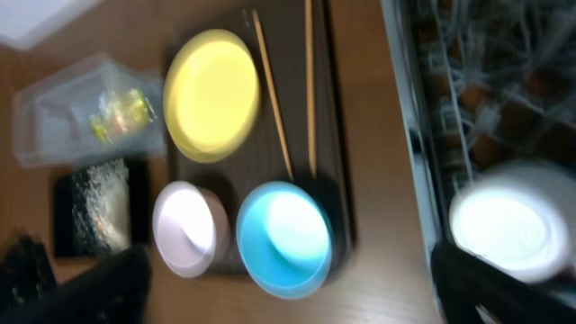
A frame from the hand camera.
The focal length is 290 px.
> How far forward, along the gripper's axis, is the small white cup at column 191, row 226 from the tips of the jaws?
Roughly 30.0 cm
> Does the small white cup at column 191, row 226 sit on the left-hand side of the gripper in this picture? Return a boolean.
True
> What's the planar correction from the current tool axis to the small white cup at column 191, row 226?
Left by 15.0 cm, down by 21.2 cm
